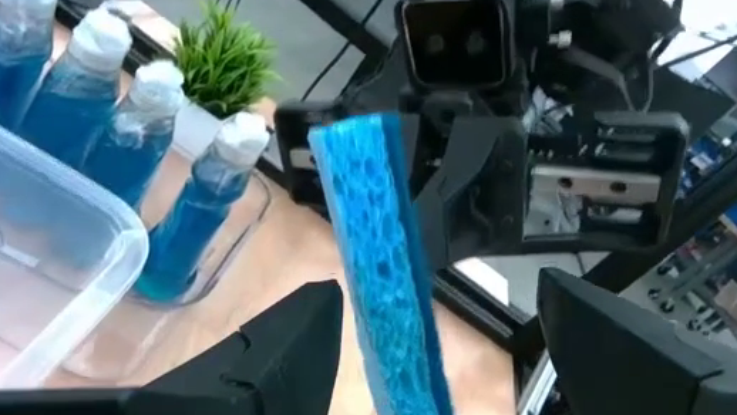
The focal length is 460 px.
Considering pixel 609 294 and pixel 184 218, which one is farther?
pixel 184 218

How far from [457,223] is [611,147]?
0.230 feet

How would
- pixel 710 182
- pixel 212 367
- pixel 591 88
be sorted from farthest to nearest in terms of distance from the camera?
pixel 710 182
pixel 591 88
pixel 212 367

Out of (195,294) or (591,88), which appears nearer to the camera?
(591,88)

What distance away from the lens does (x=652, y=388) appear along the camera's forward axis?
6.4cm

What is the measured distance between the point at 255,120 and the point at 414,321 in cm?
24.7

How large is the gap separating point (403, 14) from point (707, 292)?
4.56 meters

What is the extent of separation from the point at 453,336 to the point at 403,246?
0.51 m

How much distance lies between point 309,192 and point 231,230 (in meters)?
0.25

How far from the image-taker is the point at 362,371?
1.467 ft

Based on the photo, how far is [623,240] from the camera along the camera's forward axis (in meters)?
0.19

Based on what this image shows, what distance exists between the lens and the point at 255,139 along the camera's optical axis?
12.37 inches

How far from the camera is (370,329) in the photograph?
10.5 centimetres

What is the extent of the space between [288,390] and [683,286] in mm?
4943

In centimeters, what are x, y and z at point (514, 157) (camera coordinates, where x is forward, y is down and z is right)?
(17.7, -2.0, 5.7)

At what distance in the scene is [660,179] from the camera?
0.562 feet

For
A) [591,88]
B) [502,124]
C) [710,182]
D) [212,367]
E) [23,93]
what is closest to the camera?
[212,367]

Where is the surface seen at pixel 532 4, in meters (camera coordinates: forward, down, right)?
(0.195, -0.088, 0.071)

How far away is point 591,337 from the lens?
80 millimetres

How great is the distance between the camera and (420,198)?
0.17 metres

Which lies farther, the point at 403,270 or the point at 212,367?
the point at 403,270

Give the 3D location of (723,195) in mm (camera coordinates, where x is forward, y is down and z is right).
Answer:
(464, -13, 376)

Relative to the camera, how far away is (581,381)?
0.08 metres
